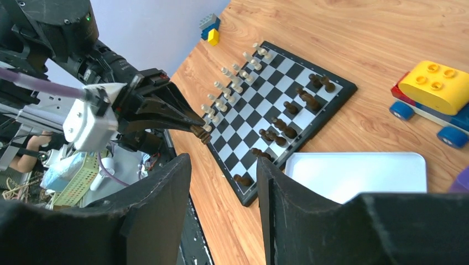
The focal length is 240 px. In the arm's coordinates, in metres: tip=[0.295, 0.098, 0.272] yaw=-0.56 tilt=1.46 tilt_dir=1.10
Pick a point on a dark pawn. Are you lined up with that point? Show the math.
Dark pawn: at (324, 79)
Spot straight below the gripper: (345, 223)
Error right in the picture ≈ 0.032 m (as if seen from straight overhead; perspective puts the point's pixel left of the landing spot)
Error up in the picture ≈ 0.211 m
Picture right, in the arm's axes = (cos(yaw), sin(yaw)) = (cos(-0.56), sin(-0.56)) = (0.847, -0.531)
Picture up, in the arm's axes = (-sin(yaw), cos(yaw)) = (0.531, 0.847)
Move = error right · picture right + error up · picture up = 0.032 · (0.847, -0.531) + 0.211 · (0.531, 0.847) = (0.139, 0.162) m
New position = tip + move = (0.295, 0.098) + (0.139, 0.162) = (0.434, 0.260) m
Distance to move = √(0.139² + 0.162²) = 0.213 m
Lined up (within 0.02 m)? 0.213 ≥ 0.02, so no
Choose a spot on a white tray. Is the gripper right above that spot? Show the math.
White tray: at (340, 175)
Spot straight below the gripper: (345, 223)
Error right in the picture ≈ 0.010 m (as if seen from straight overhead; perspective puts the point's pixel left of the landing spot)
Error up in the picture ≈ 0.067 m
Picture right, in the arm's axes = (cos(yaw), sin(yaw)) = (cos(-0.56), sin(-0.56)) = (0.847, -0.531)
Picture up, in the arm's axes = (-sin(yaw), cos(yaw)) = (0.531, 0.847)
Move = error right · picture right + error up · picture up = 0.010 · (0.847, -0.531) + 0.067 · (0.531, 0.847) = (0.044, 0.051) m
New position = tip + move = (0.295, 0.098) + (0.044, 0.051) = (0.339, 0.149) m
Distance to move = √(0.044² + 0.051²) = 0.067 m
Lined up (within 0.02 m)? 0.067 ≥ 0.02, so no
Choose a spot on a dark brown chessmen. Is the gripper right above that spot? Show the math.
Dark brown chessmen: at (245, 181)
Spot straight below the gripper: (345, 223)
Error right in the picture ≈ -0.152 m
Error up in the picture ≈ 0.088 m
Picture right, in the arm's axes = (cos(yaw), sin(yaw)) = (cos(-0.56), sin(-0.56)) = (0.847, -0.531)
Picture up, in the arm's axes = (-sin(yaw), cos(yaw)) = (0.531, 0.847)
Move = error right · picture right + error up · picture up = -0.152 · (0.847, -0.531) + 0.088 · (0.531, 0.847) = (-0.082, 0.155) m
New position = tip + move = (0.295, 0.098) + (-0.082, 0.155) = (0.213, 0.253) m
Distance to move = √((-0.082)² + 0.155²) = 0.175 m
Lined up (within 0.02 m)? 0.175 ≥ 0.02, so no
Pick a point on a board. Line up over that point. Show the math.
Board: at (282, 75)
Spot straight below the gripper: (345, 223)
Error right in the picture ≈ -0.052 m
Error up in the picture ≈ 0.296 m
Picture right, in the arm's axes = (cos(yaw), sin(yaw)) = (cos(-0.56), sin(-0.56)) = (0.847, -0.531)
Picture up, in the arm's axes = (-sin(yaw), cos(yaw)) = (0.531, 0.847)
Move = error right · picture right + error up · picture up = -0.052 · (0.847, -0.531) + 0.296 · (0.531, 0.847) = (0.113, 0.278) m
New position = tip + move = (0.295, 0.098) + (0.113, 0.278) = (0.408, 0.376) m
Distance to move = √(0.113² + 0.278²) = 0.300 m
Lined up before moving (within 0.02 m)? 0.300 ≥ 0.02, so no
